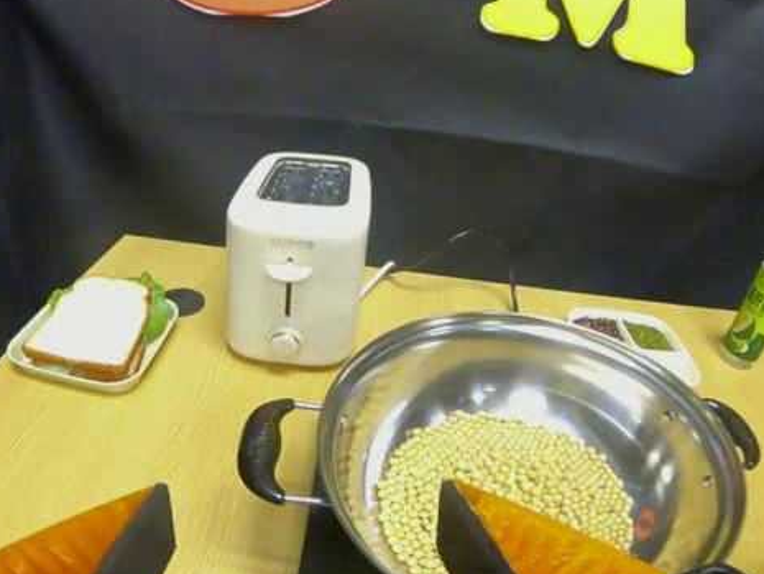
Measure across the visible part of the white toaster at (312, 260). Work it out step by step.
Actual span ≈ 12.0 cm
Edges: (226, 253), (367, 265)
Span in pixels = √((367 − 226)² + (265 − 253)²) = 142 px
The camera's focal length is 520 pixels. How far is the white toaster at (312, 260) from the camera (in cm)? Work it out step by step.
Distance from the camera = focal length × actual span / span in pixels = 520 × 12.0 / 142 = 43.9 cm
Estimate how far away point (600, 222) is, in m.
0.737
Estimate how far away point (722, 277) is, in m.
0.706
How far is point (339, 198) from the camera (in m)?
0.473
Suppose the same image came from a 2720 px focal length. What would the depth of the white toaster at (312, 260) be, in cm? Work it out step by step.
Distance from the camera = focal length × actual span / span in pixels = 2720 × 12.0 / 142 = 229.9 cm
